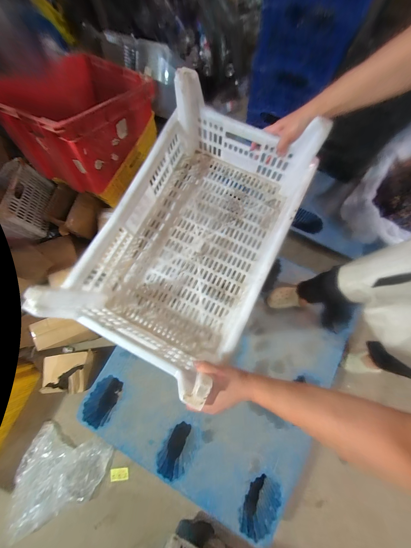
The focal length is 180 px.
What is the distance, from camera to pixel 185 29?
1.038 metres

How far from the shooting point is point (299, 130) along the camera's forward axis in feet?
1.302

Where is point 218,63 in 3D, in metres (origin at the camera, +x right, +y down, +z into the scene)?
(0.081, -1.341, 1.169)

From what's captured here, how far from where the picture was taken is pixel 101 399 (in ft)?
3.109

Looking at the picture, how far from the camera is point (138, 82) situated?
884 mm

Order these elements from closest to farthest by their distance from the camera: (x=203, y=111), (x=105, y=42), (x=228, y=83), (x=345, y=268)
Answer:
(x=203, y=111)
(x=345, y=268)
(x=105, y=42)
(x=228, y=83)

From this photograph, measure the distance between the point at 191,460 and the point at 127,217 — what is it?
3.575 feet

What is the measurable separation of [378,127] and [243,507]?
73.17 inches

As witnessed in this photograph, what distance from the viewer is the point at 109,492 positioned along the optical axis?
0.985 m

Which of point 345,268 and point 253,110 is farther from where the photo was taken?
point 253,110

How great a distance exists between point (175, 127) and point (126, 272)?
0.409 meters

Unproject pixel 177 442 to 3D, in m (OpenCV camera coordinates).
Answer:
(-0.134, 0.793, 0.863)

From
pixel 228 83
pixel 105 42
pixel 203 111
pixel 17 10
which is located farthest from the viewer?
pixel 228 83

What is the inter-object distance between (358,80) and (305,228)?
0.766 m

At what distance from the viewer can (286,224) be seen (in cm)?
42.1

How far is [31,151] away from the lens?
816mm

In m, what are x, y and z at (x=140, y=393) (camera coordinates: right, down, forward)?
(-0.317, 0.587, 0.898)

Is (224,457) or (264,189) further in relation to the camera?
(224,457)

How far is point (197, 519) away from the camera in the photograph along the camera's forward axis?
95.0cm

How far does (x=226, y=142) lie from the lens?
0.503 m

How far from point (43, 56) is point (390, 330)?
165.8cm

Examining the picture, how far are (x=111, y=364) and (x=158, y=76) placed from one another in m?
1.438

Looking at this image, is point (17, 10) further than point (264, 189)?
Yes
